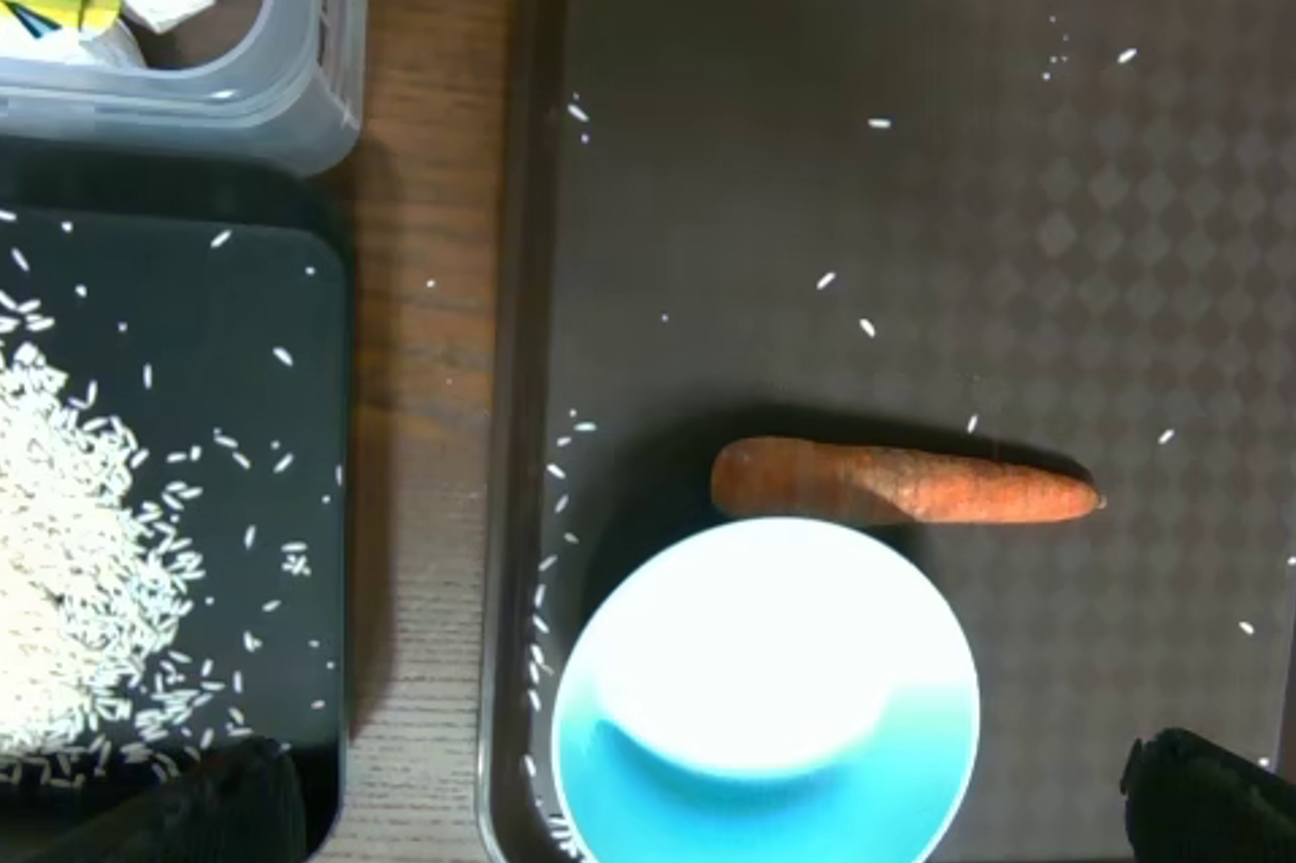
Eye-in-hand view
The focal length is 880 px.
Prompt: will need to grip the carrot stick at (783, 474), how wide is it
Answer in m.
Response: approx. 0.023 m

